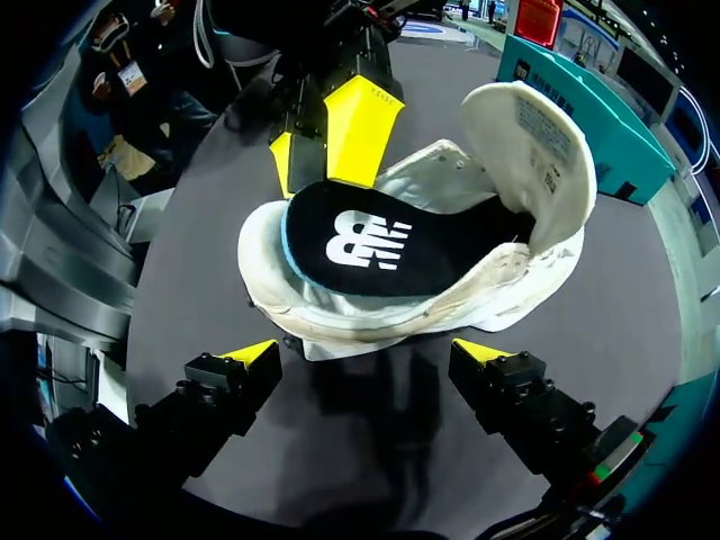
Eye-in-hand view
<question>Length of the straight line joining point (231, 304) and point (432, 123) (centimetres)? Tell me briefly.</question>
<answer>The straight-line distance between point (231, 304) and point (432, 123) is 34.3 centimeters.</answer>
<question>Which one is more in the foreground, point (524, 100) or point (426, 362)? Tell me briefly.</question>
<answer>Looking at point (524, 100) and point (426, 362), the camera sits closer to point (524, 100).</answer>
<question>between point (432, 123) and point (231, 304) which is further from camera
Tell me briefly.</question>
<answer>Between point (432, 123) and point (231, 304), the greater distance from the camera belongs to point (432, 123).</answer>
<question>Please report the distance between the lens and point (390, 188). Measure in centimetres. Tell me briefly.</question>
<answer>The range from the camera to point (390, 188) is 13.9 centimeters.</answer>
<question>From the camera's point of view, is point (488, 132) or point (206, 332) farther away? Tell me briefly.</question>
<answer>Of point (206, 332) and point (488, 132), the one sitting further away is point (206, 332).</answer>
